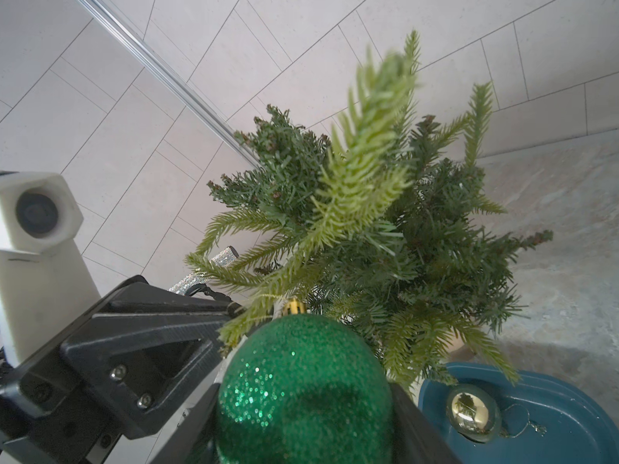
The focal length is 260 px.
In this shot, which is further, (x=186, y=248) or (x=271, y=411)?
(x=186, y=248)

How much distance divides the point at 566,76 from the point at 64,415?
634mm

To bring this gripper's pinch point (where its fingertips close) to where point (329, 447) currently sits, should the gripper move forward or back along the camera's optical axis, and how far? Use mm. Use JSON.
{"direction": "back", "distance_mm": 17}

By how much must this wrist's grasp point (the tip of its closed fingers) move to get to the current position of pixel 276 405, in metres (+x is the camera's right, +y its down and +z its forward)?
(-0.008, -0.004, -0.012)

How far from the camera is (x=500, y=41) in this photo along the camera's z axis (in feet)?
1.279

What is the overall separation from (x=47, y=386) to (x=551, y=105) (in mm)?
643

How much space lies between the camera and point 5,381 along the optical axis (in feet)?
0.384

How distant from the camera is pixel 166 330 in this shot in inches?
5.56

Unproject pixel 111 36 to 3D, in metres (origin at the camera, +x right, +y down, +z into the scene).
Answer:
(-0.480, -0.442, 0.639)

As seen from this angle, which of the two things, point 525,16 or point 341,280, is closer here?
point 341,280

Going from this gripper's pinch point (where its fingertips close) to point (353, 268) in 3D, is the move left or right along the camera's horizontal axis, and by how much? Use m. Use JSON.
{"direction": "right", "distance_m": 0.030}

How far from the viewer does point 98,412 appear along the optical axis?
14.6cm

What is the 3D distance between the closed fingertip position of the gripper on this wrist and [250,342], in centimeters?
2.6

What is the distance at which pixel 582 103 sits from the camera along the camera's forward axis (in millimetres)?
407

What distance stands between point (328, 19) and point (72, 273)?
1.620ft

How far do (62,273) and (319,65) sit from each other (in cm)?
52.3

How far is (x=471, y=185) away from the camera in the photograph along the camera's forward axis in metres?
0.195

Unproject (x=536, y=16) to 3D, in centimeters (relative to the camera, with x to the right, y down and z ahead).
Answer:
(28.9, -25.5, 35.6)

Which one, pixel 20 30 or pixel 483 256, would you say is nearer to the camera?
pixel 483 256

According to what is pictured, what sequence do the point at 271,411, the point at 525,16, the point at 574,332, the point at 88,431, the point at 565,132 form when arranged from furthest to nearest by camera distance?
the point at 565,132, the point at 525,16, the point at 574,332, the point at 88,431, the point at 271,411

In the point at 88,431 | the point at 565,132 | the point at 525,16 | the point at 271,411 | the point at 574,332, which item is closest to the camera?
the point at 271,411

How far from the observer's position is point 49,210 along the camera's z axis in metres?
0.138

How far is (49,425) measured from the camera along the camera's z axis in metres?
0.125

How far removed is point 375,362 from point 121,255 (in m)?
0.752

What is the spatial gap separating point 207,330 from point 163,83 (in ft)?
2.554

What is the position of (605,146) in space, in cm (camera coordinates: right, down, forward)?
(42.7, -11.4, 39.6)

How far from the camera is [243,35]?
21.12 inches
